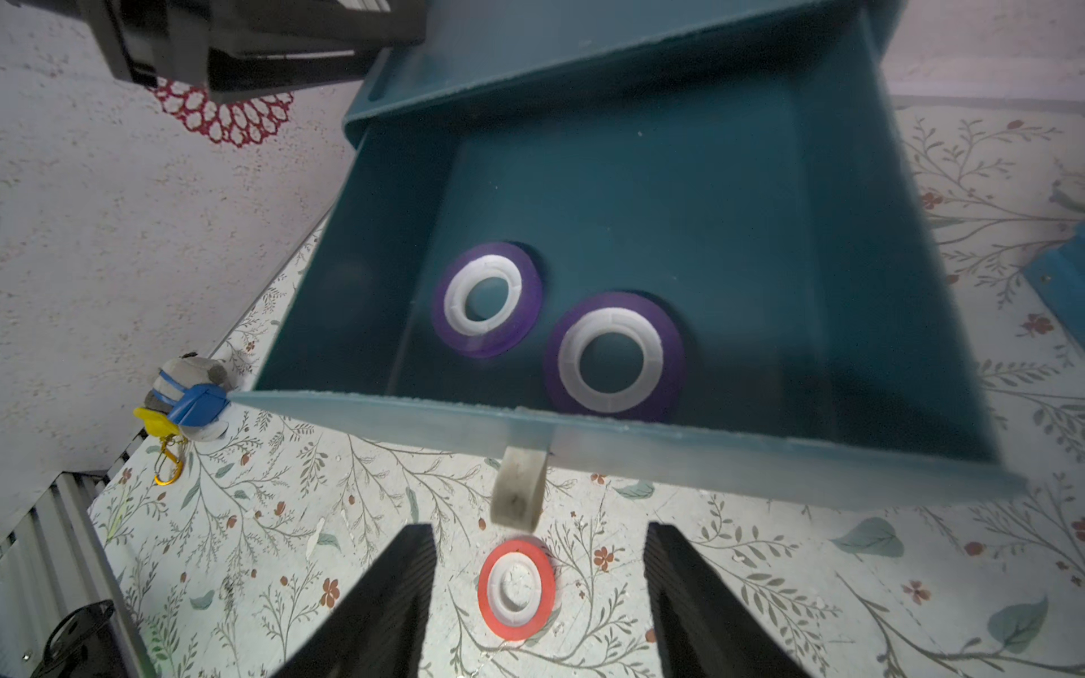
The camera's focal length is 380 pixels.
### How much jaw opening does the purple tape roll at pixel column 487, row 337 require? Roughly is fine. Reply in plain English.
A gripper closing on the purple tape roll at pixel column 487, row 337 needs an opening of about 5 centimetres.

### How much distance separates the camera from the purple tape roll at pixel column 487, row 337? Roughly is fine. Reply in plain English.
The purple tape roll at pixel column 487, row 337 appears at a camera distance of 16 centimetres.

